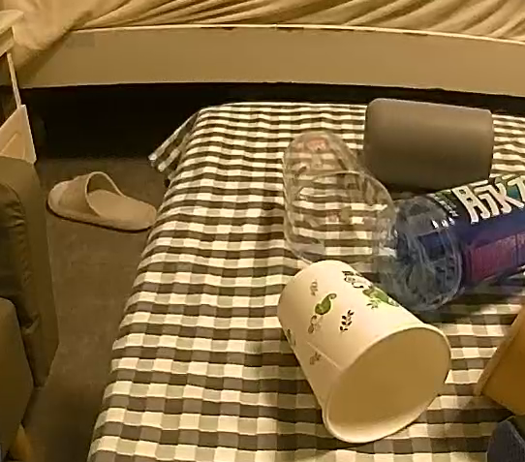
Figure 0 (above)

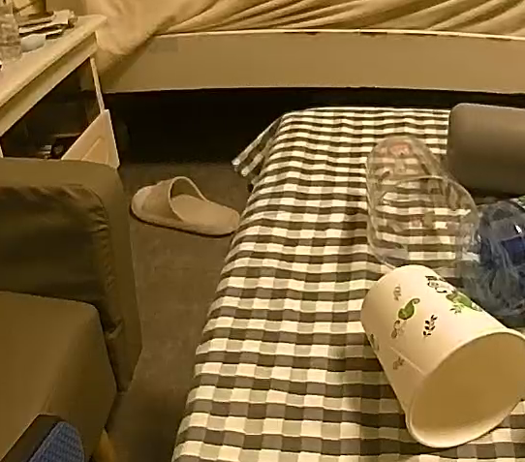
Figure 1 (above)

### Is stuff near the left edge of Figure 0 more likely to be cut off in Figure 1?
no

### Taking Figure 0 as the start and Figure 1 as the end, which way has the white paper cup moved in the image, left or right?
right

